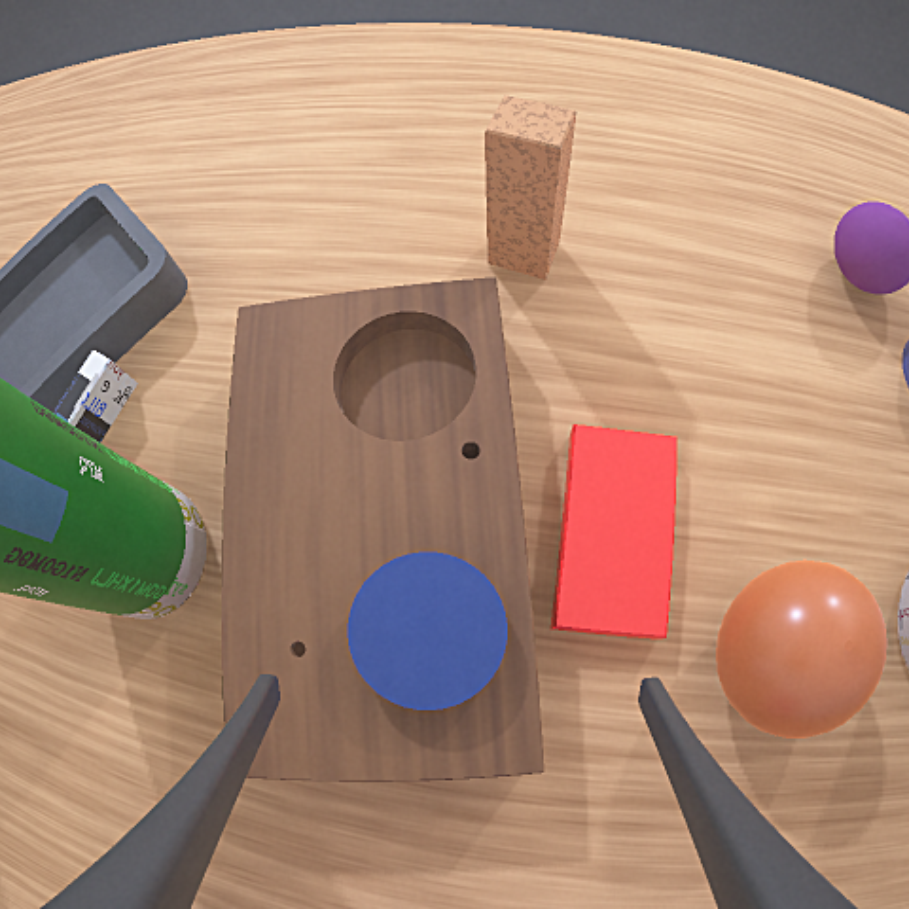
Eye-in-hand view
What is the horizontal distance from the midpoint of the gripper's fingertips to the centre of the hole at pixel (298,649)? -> 5.1 centimeters
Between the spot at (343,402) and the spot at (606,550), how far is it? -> 10.2 centimeters
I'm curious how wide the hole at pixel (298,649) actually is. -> 0.5 centimeters
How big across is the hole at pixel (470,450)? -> 0.6 centimeters
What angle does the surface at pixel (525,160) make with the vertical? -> 0°
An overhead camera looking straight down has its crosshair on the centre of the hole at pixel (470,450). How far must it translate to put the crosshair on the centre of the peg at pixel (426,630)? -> 5.6 centimeters
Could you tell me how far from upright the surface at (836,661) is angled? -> 79°
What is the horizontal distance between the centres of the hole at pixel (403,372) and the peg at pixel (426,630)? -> 8.3 centimeters
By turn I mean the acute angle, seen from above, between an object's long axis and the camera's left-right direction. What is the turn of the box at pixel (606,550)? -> 82°
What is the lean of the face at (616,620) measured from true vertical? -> 90°
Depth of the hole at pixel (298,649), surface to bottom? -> 0.3 centimeters
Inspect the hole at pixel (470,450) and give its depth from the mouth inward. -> 0.8 centimeters
